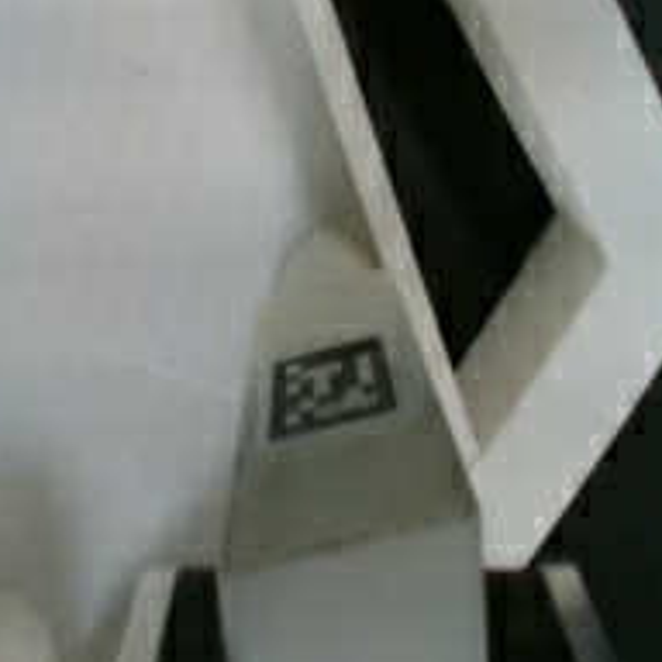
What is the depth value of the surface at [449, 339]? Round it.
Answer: 15 centimeters
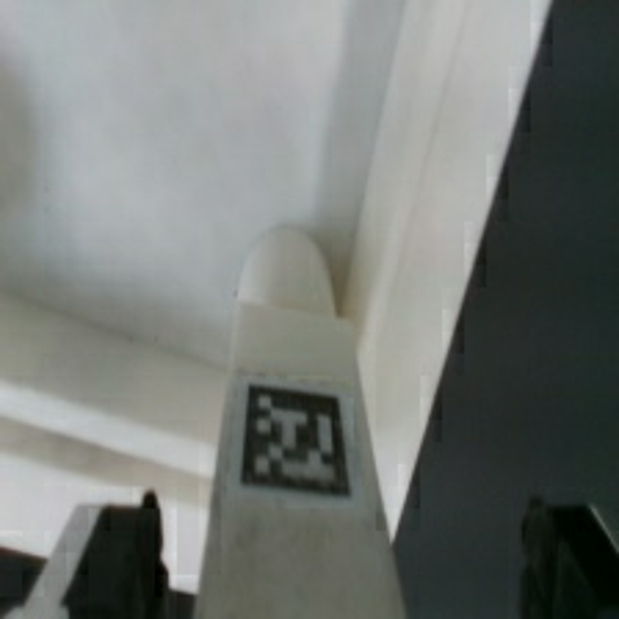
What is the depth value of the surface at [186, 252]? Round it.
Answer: 14 centimeters
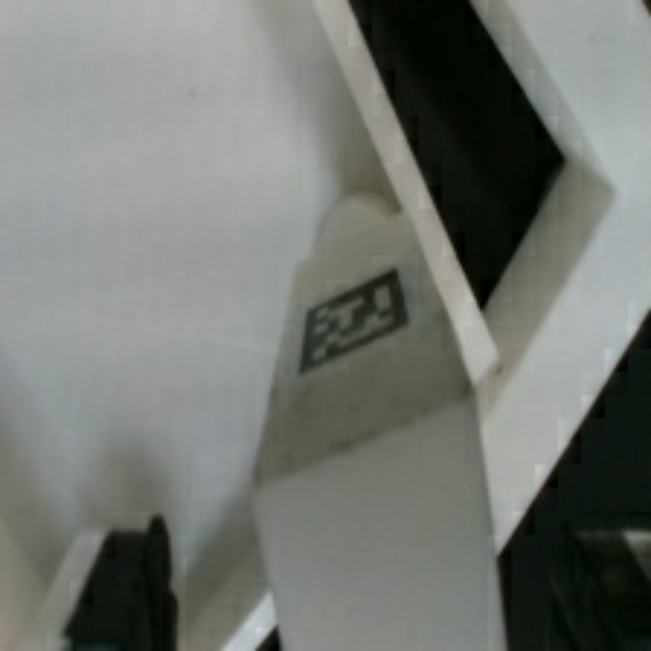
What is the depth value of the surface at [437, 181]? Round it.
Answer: 14 centimeters
